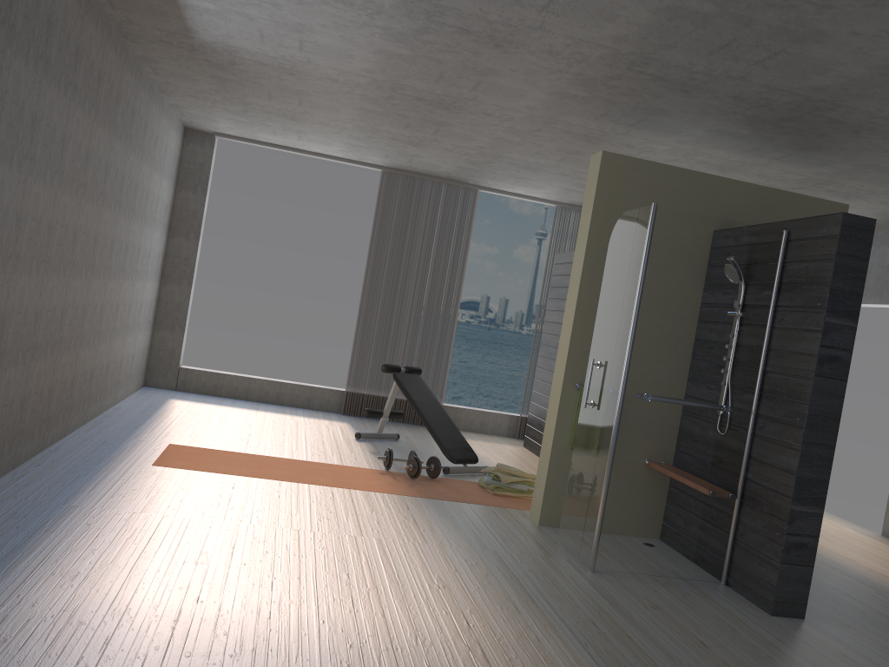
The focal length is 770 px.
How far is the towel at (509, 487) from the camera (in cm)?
597.2
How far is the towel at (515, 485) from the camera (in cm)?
599.3
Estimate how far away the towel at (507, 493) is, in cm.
596.9
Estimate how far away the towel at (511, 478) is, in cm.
600.6
